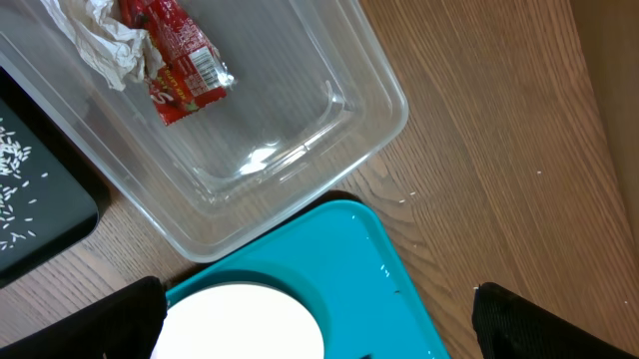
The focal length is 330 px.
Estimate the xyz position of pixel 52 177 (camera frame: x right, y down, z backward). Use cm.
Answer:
(-23.4, -0.3, -27.9)

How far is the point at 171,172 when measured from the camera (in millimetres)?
298

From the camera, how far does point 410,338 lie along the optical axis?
16.01 inches

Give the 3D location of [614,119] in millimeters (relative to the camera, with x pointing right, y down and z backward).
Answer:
(335, -70, -365)

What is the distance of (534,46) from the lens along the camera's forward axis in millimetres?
344

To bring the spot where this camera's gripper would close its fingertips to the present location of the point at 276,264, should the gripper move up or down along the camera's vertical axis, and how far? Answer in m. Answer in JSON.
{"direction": "down", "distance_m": 0.055}

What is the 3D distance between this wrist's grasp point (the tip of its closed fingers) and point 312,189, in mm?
232

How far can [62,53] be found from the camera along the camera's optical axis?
25.8 cm

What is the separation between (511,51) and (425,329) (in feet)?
1.106

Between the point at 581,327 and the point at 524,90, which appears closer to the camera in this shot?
the point at 524,90

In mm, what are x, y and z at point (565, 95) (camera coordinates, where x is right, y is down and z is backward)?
(279, -98, -366)

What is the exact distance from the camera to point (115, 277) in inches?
12.37

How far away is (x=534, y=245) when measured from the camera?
1.350 ft

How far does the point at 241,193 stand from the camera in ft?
1.040

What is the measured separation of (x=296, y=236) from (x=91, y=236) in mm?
193

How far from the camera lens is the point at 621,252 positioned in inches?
17.48

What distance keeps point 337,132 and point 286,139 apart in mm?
52

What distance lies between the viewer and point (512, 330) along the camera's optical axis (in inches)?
3.04

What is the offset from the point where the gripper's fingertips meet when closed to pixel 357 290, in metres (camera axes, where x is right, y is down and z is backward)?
(0.044, 0.093, -0.277)

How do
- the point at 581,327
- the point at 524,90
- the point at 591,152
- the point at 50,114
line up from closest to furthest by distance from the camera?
the point at 50,114 → the point at 524,90 → the point at 591,152 → the point at 581,327

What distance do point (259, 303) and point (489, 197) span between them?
11.34 inches

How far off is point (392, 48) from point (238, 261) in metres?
0.264

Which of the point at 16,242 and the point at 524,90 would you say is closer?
the point at 16,242

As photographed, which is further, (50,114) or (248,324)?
(248,324)

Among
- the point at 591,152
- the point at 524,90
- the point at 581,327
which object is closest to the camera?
the point at 524,90

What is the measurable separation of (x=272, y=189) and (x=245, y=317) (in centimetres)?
14.1

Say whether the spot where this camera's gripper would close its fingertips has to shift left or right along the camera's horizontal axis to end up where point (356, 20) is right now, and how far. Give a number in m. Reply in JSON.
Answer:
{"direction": "right", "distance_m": 0.034}
